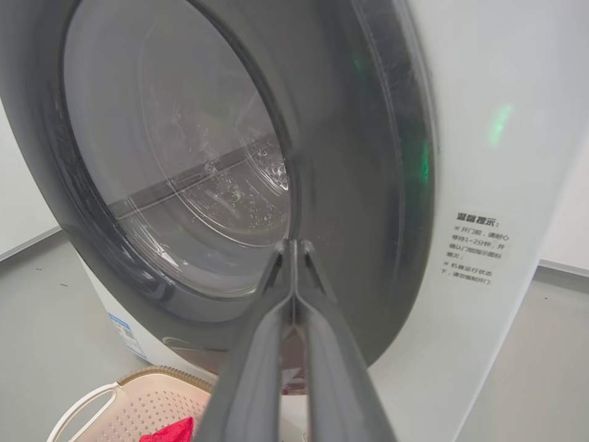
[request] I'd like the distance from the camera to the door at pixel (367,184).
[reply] About 150 millimetres.
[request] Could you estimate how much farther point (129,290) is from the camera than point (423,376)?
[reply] About 122 millimetres.
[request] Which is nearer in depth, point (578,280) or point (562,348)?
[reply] Point (562,348).
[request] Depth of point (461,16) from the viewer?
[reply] About 134 millimetres.
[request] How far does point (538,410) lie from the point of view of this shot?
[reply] About 550 millimetres.
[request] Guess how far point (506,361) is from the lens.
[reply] About 640 millimetres.
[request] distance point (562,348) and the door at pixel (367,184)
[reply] About 808 millimetres.
